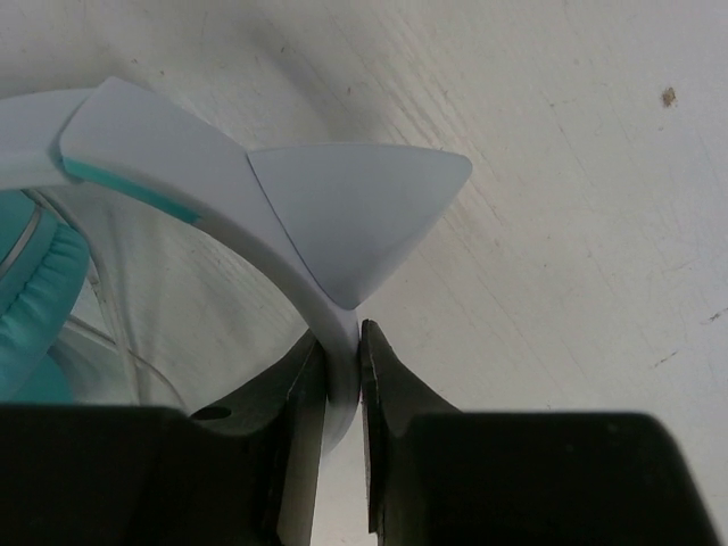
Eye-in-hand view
Operator: So is the pale headband at (217, 205) left of the fingers, or right of them?
(A) right
(B) left
Robot: B
Operator: Camera-to-pale headband at (217, 205) range?
(A) 5 centimeters
(B) 15 centimeters
(C) 9 centimeters
Robot: C
